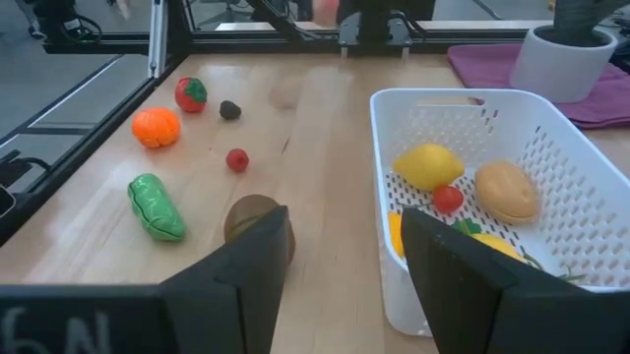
[request] Of the two, point 611,120 and point 440,175, which one is farther back?
[reply] point 611,120
[request] How far is it from point 367,97 over to point 34,264?
[reply] ~41 cm
[request] Find the difference in distance from the camera, point 367,97 versus point 155,178.
[reply] ~15 cm
